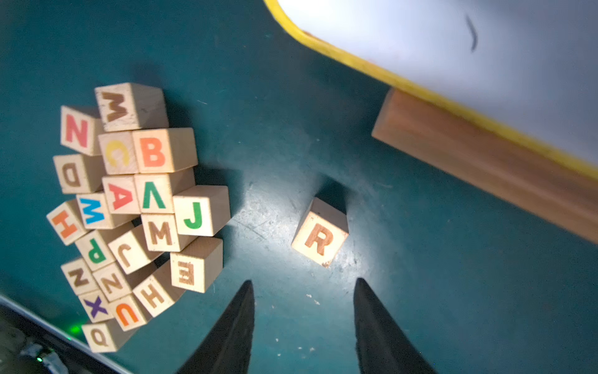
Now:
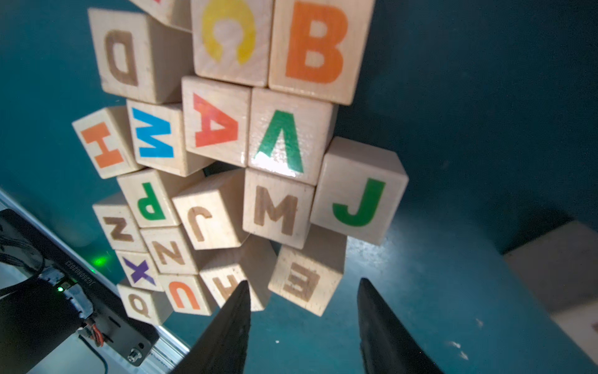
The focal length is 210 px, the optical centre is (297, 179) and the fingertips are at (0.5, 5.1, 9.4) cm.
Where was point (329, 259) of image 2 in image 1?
[198, 253]
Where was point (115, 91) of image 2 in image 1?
[69, 191]
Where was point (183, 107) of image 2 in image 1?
[105, 191]
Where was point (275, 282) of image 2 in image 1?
[174, 279]
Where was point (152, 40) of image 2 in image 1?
[85, 163]
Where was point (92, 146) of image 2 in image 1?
[59, 226]
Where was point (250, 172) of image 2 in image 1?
[143, 215]
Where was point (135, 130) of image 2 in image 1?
[82, 209]
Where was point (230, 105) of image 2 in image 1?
[125, 184]
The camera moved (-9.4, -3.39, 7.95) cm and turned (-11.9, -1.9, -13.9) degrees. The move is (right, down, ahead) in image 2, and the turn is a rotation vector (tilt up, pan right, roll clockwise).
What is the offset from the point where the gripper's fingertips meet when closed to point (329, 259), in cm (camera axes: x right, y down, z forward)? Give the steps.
Same point in image 1: (198, 253)
Lens distortion: small
Without the rotation = (198, 253) rotated by (11.9, 1.9, 13.9) degrees = (201, 183)
Disparity in x = 201 − 329 = -128 px
Pixels from centre = 201 − 297 = -96 px
Depth = (focal length × move right − pixels from centre × move ahead) / disparity = (210 × (-9.4) − (-96) × 7.95) / (-128) = (-1974 − (-763.2)) / (-128) = -1210.8 / (-128) = 9.5 cm
Right of the camera ≈ 1.4 cm
Down from the camera ≈ 3.4 cm
From the fingertips = (right, down, depth) − fingertips = (1.4, 3.4, 9.5) − (0.5, 5.1, 9.4) = (0.9, -1.7, 0.1) cm
Between the fingers? maybe
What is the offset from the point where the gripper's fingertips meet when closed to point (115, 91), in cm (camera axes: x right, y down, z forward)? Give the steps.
Same point in image 1: (69, 191)
Lens distortion: small
Without the rotation = (69, 191) rotated by (11.9, 1.9, 13.9) degrees = (85, 93)
Disparity in x = 85 − 115 = -30 px
Pixels from centre = 85 − 297 = -212 px
Depth = (focal length × move right − pixels from centre × move ahead) / disparity = (210 × (-9.4) − (-212) × 7.95) / (-30) = (-1974 − (-1685.4)) / (-30) = -288.6 / (-30) = 9.6 cm
Right of the camera ≈ -8.3 cm
Down from the camera ≈ -3.8 cm
From the fingertips = (right, down, depth) − fingertips = (-8.3, -3.8, 9.6) − (0.5, 5.1, 9.4) = (-8.8, -8.9, 0.2) cm
Between the fingers? no
